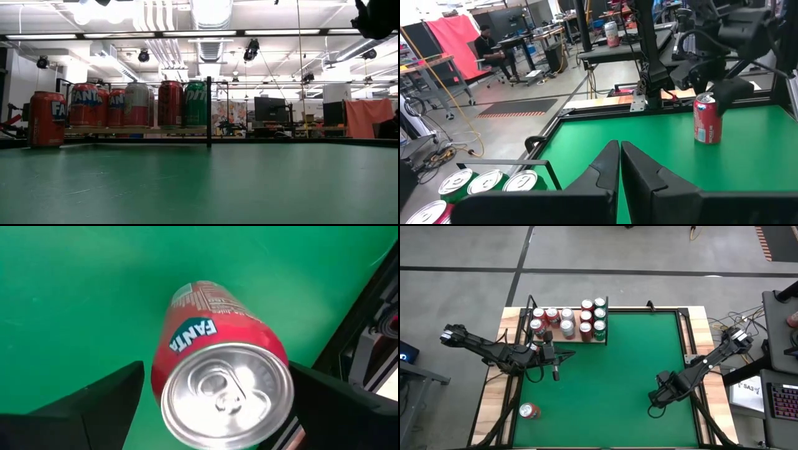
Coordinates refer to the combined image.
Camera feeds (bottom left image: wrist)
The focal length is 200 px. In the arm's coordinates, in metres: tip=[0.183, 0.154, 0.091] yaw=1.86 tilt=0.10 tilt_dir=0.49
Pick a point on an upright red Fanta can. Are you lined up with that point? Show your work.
Upright red Fanta can: at (218, 334)
Spot straight below the gripper: (217, 370)
Gap right in the picture ≈ -0.002 m
Gap up in the picture ≈ 0.031 m
Picture right, in the arm's axes = (cos(yaw), sin(yaw)) = (cos(1.86), sin(1.86)) = (-0.285, 0.958)
Picture up, in the arm's axes = (-sin(yaw), cos(yaw)) = (-0.958, -0.285)
Move = gap right · picture right + gap up · picture up = -0.002 · (-0.285, 0.958) + 0.031 · (-0.958, -0.285) = (-0.029, -0.011) m
Target = tip + move = (0.183, 0.154) + (-0.029, -0.011) = (0.154, 0.143) m
Length of the move = √((-0.029)² + (-0.011)²) = 0.031 m
Lined up (within 0.02 m)? 0.031 ≥ 0.02, so no
